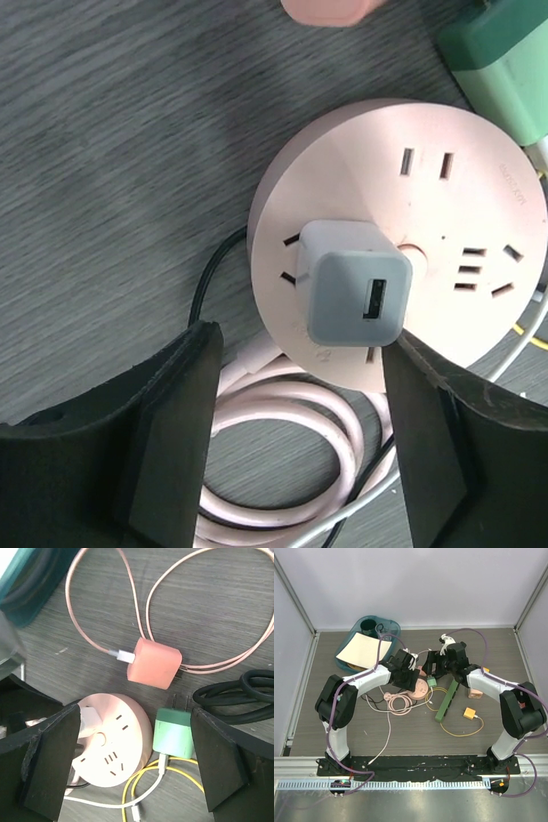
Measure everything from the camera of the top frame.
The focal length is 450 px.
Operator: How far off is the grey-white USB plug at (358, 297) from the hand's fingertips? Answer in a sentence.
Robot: The Euclidean distance from the gripper fingertips to the grey-white USB plug at (358, 297) is 4.1 cm.
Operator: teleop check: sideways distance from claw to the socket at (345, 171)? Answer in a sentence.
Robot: The side offset from the fingertips to the socket at (345, 171) works out to 1.3 cm to the right.
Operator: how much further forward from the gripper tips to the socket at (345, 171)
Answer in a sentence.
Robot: Counting only the direction the gripper points, the socket at (345, 171) is ahead of the jaw tips by 2.5 cm.
